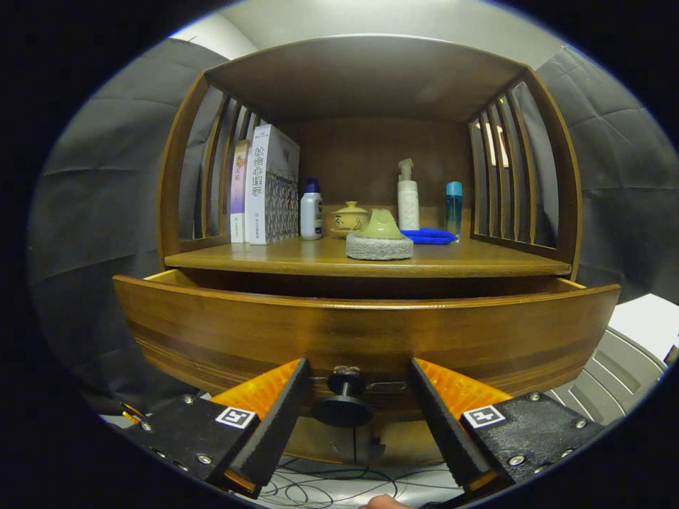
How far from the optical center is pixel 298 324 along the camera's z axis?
0.139 m

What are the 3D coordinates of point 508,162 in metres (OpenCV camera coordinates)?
(0.296, -0.197, 0.302)

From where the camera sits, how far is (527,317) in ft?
0.377

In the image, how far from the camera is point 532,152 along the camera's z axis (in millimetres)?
233

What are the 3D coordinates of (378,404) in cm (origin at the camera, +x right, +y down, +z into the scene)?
(2.6, 13.0, 13.8)

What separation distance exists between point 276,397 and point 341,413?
41mm

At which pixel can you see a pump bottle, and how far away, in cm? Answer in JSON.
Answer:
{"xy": [407, 198], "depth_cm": 44.3}

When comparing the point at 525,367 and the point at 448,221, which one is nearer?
the point at 525,367

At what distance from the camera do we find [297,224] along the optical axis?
0.518 metres

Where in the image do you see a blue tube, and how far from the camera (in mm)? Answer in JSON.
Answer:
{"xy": [453, 205], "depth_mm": 423}

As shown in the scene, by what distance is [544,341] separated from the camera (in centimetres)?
11.4

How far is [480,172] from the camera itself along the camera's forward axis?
0.441 m

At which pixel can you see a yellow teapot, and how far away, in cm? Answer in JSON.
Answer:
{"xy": [349, 218], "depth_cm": 42.7}

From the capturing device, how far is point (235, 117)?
358mm

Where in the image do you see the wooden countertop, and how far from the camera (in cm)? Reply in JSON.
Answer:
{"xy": [481, 265], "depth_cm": 20.1}

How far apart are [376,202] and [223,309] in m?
0.462

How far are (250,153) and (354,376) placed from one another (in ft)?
1.436

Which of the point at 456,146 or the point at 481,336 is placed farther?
the point at 456,146

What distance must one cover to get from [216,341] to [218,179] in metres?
0.350

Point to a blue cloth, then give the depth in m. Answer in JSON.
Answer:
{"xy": [428, 236], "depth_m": 0.375}

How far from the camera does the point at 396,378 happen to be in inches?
5.30

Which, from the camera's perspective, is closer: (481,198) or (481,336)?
(481,336)

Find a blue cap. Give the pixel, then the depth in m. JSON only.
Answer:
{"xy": [311, 186], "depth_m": 0.429}
